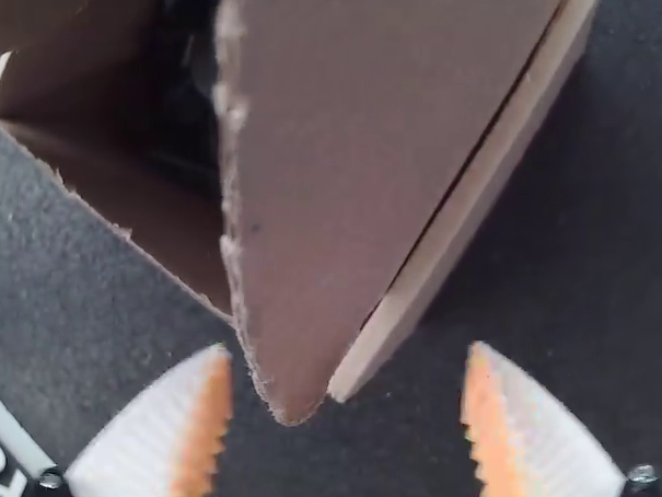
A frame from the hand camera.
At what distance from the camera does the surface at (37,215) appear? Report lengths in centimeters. Around 29.6 cm.
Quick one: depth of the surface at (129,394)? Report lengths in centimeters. Approximately 28.3 cm.
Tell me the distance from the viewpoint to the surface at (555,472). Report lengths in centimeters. 9.6 cm or so.
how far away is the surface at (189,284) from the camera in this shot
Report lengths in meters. 0.160 m or so.
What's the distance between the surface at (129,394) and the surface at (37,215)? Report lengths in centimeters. Around 11.1 cm, point to point.
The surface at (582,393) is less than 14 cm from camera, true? Nope.
